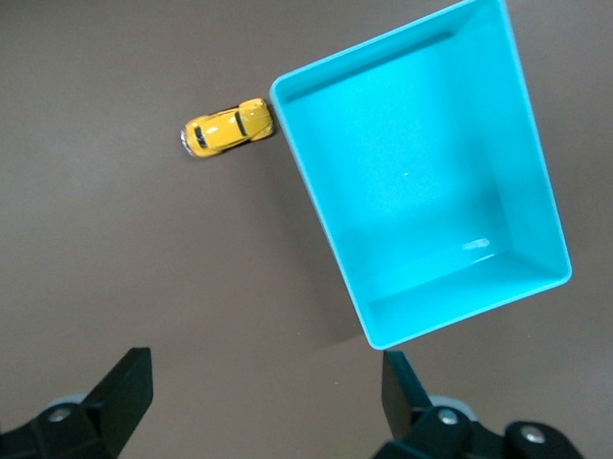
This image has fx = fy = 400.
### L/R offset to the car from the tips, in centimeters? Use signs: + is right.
-7.0

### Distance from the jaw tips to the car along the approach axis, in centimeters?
33.1

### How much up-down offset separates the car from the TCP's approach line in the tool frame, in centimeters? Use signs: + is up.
13.0

